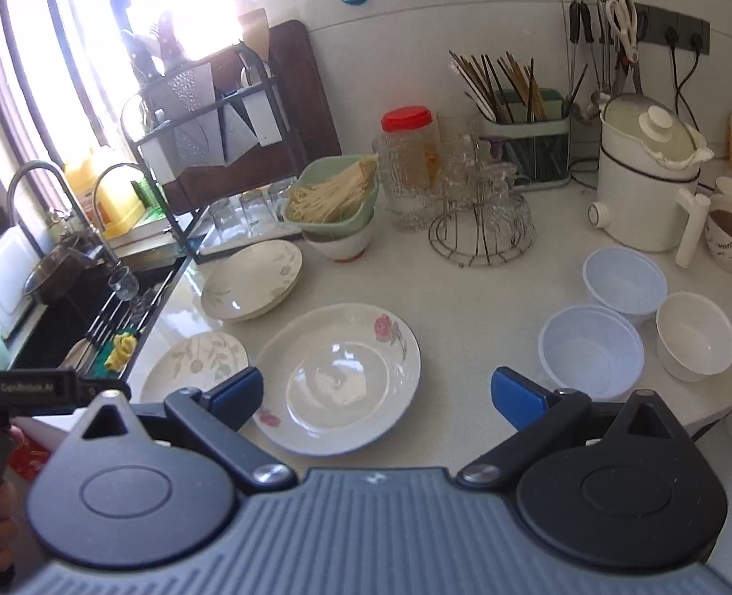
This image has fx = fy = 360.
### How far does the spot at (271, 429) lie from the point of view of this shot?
Maybe 348 millimetres.

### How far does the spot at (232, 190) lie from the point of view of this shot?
Maybe 650 millimetres.

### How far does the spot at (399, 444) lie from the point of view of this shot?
Maybe 328 millimetres.

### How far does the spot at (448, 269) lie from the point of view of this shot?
Maybe 489 millimetres.

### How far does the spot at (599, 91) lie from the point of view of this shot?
Maybe 429 millimetres.

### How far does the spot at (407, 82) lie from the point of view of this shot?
Maybe 556 millimetres.

